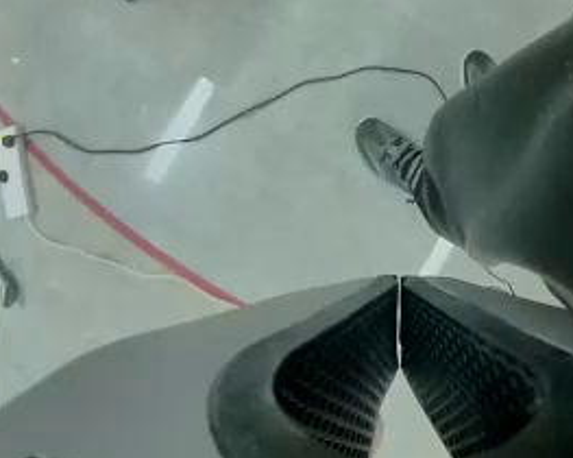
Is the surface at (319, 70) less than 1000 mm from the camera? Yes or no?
yes

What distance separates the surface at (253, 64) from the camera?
713 mm

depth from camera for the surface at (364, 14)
645 mm

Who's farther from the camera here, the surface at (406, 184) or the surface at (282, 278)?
the surface at (282, 278)

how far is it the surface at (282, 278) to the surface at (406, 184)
361 mm

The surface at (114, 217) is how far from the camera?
846 mm

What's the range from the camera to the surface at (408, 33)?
640 mm

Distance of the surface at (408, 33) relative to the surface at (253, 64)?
379 mm

